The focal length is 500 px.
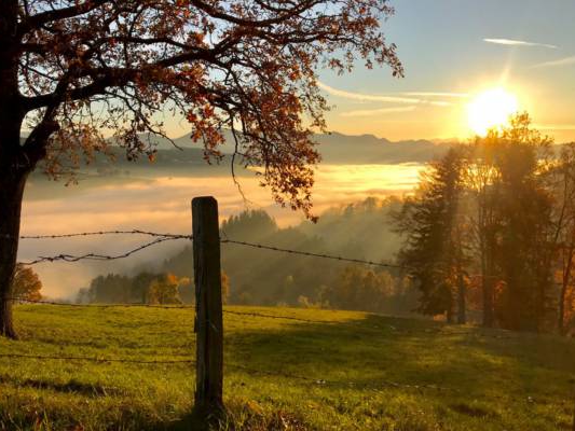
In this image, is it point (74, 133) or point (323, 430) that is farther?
point (74, 133)

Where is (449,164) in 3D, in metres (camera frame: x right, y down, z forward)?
(14.39, -4.56, 43.80)

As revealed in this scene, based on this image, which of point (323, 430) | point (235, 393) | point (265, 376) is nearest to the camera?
point (323, 430)

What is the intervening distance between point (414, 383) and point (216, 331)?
39.8ft

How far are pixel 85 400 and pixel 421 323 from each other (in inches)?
1278

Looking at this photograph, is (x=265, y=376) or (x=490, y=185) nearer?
(x=265, y=376)

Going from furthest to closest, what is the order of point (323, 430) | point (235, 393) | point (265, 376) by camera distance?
1. point (265, 376)
2. point (235, 393)
3. point (323, 430)

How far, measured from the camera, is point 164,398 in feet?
24.2

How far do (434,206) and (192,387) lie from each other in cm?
3702

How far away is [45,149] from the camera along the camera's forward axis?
16336 mm

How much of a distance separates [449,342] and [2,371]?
23622 millimetres

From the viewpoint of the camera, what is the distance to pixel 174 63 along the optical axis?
51.6 ft

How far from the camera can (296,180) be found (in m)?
16.1

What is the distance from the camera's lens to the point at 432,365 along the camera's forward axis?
1972cm

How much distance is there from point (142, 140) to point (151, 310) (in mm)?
22844

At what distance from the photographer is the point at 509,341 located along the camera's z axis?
29146 millimetres

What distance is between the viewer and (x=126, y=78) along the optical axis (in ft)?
47.5

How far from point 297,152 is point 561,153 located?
31.6 metres

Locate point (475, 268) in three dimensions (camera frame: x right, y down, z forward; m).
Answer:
(16.41, 4.67, 43.02)

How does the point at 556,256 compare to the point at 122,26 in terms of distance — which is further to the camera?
the point at 556,256

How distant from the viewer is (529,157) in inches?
1518

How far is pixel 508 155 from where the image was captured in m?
38.6

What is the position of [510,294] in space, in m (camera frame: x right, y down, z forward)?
(17.97, 6.38, 39.55)
